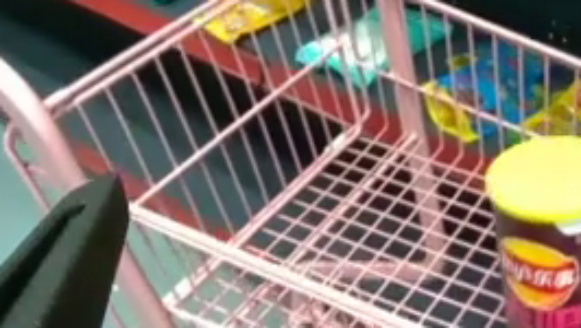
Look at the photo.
| the yellow-lidded can at (558, 276) ↔ the spot at (555, 228) distance | 33 millimeters |
| distance from camera to the yellow-lidded can at (558, 276) | 366 millimeters |
| the spot at (265, 38) camera distance | 1133 millimeters |
| sensor-to-spot at (503, 97) distance | 928 millimeters |
| distant one of the spot at (555, 228), the spot at (485, 92) | The spot at (485, 92) |
| the spot at (378, 123) distance from lens | 947 millimeters |
